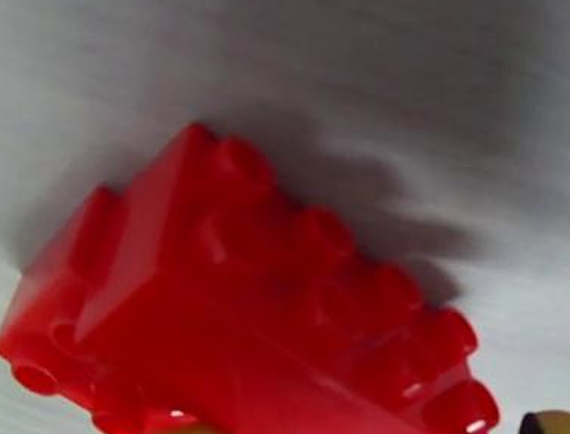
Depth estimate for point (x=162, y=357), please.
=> Roughly 73 mm
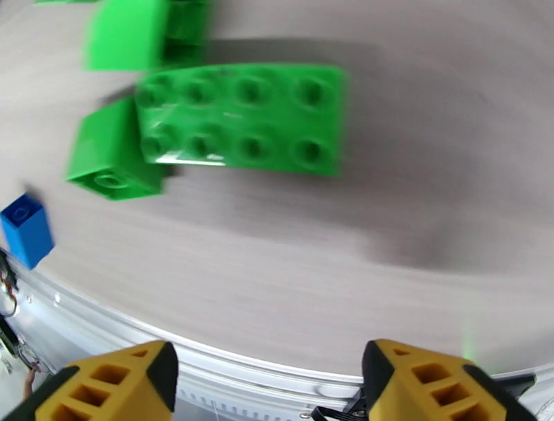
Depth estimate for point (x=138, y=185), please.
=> Roughly 100 mm
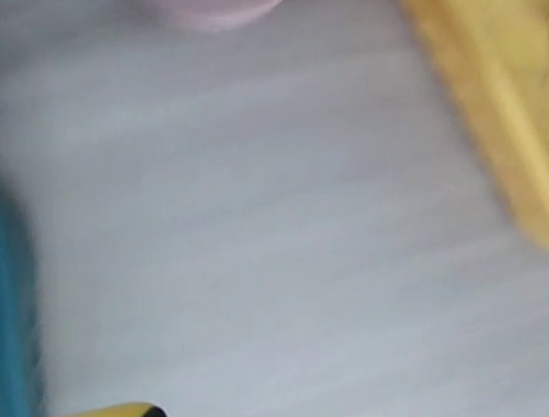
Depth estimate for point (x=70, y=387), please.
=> Roughly 236 mm
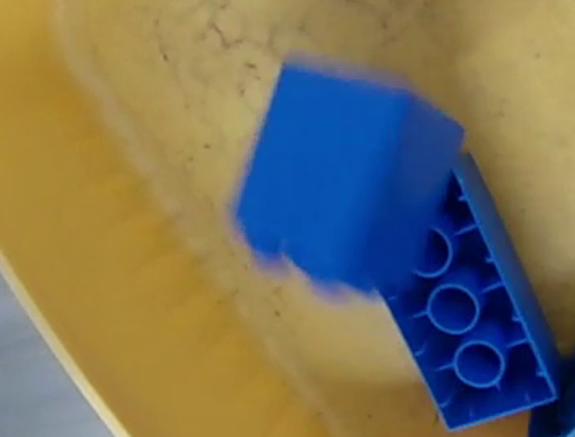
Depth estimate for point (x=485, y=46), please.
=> Roughly 161 mm
